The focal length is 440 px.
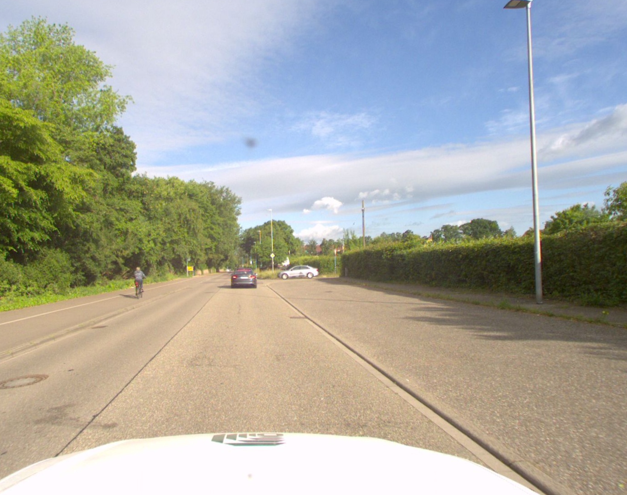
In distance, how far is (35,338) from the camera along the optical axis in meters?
9.67

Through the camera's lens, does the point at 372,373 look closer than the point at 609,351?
Yes

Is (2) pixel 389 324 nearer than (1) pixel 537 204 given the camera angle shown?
Yes

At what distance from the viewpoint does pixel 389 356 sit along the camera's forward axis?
7.61 meters

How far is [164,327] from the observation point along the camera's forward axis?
37.8ft

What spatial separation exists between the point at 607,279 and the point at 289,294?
14701mm

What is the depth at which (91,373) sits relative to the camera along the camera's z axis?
20.7ft

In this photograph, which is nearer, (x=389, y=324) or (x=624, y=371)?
(x=624, y=371)

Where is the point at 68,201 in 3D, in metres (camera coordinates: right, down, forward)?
(-12.42, -2.30, 20.56)

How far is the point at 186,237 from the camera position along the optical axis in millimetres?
67719

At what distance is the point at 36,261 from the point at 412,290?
18.8 m

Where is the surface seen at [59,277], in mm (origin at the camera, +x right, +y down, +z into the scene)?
(-13241, 1503, 20903)

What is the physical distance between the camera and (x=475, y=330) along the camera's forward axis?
10005 mm

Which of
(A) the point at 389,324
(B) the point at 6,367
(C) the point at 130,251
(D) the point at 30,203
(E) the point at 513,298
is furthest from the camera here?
(C) the point at 130,251

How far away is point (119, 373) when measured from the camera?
20.5ft

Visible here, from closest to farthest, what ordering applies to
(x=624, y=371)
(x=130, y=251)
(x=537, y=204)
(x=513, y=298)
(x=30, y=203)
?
(x=624, y=371)
(x=537, y=204)
(x=513, y=298)
(x=30, y=203)
(x=130, y=251)

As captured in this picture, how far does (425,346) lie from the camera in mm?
8407

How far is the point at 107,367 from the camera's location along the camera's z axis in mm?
6704

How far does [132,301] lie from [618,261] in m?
19.4

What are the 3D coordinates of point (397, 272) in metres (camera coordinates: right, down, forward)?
(4.57, 1.49, 26.44)

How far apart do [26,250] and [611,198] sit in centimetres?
2149

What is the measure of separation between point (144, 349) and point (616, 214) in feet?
44.6

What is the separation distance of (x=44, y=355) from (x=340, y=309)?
979cm
